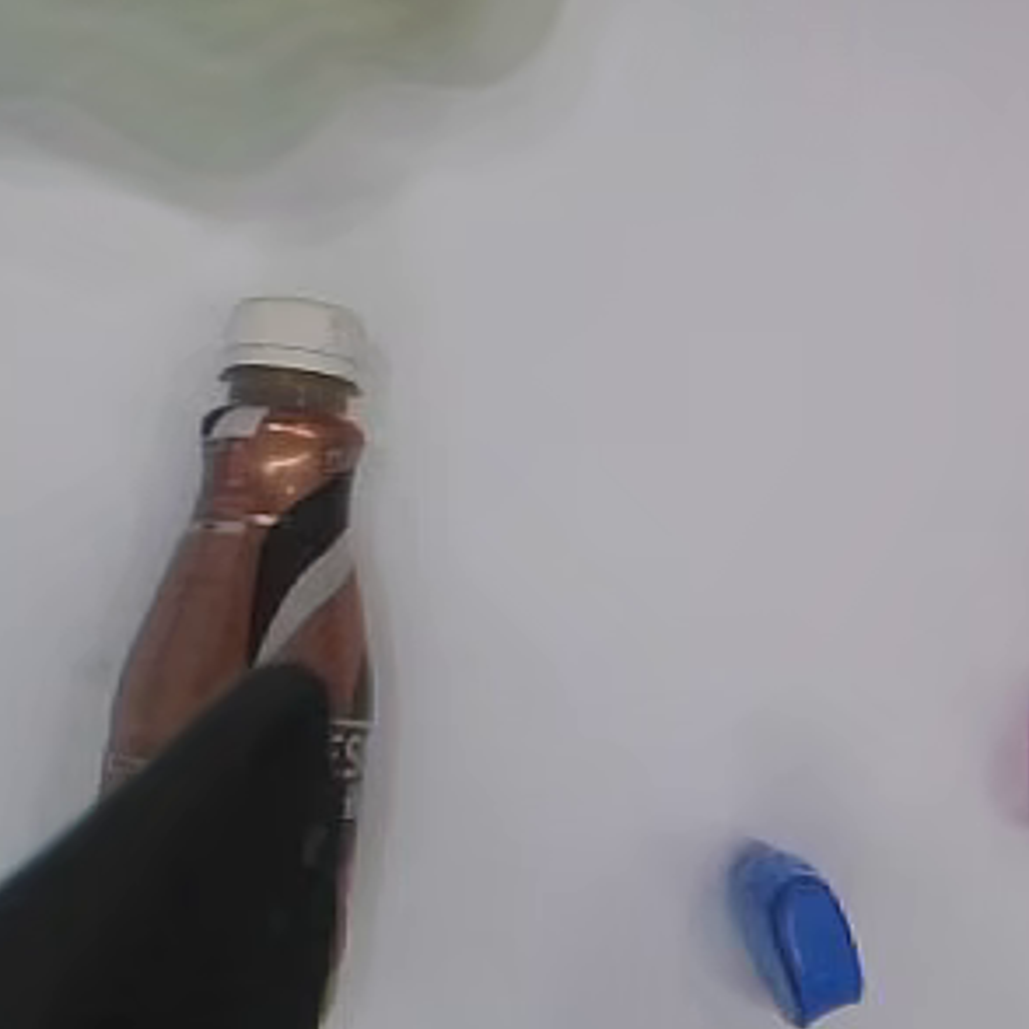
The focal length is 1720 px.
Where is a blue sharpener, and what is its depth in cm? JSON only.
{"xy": [796, 929], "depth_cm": 41.1}
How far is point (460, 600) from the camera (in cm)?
44.2
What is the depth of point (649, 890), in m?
0.440
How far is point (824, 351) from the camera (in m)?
0.475
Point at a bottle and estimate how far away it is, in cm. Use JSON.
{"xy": [257, 589], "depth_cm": 38.2}
